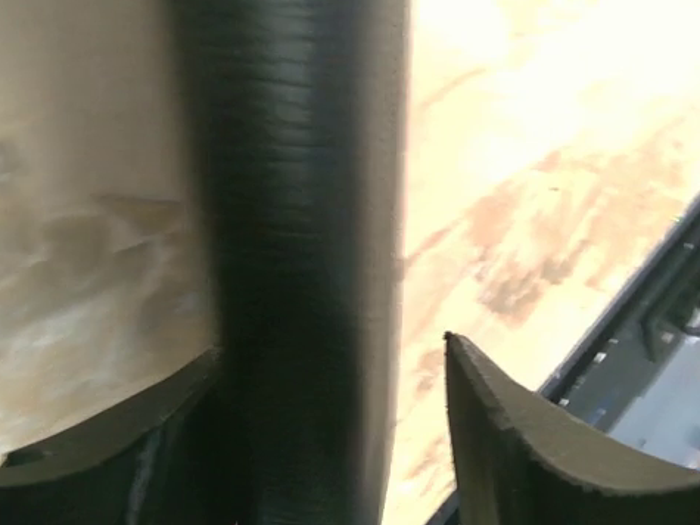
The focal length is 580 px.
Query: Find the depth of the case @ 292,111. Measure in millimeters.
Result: 83 millimeters
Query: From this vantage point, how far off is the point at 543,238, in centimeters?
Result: 28.9 centimeters
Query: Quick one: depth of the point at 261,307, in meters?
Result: 0.098 meters
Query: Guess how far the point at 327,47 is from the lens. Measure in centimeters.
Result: 8.2 centimeters
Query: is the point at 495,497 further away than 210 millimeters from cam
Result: no
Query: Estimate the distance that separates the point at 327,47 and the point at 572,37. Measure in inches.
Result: 7.5 inches
